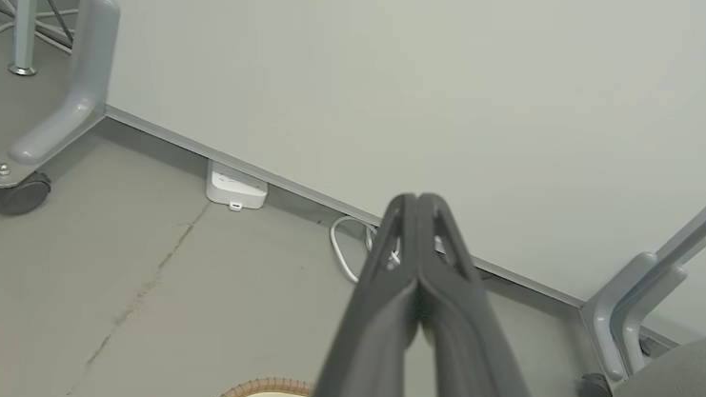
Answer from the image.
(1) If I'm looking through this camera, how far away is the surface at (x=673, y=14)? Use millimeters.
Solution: ~540 millimeters
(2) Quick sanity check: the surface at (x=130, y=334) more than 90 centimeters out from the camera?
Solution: no
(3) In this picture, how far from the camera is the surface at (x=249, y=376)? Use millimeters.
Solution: ~614 millimeters
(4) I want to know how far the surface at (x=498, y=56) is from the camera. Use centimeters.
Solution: ~61.3 centimeters
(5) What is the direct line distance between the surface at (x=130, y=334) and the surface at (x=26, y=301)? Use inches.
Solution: ~4.6 inches
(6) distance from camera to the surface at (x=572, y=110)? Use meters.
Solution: ~0.641 meters
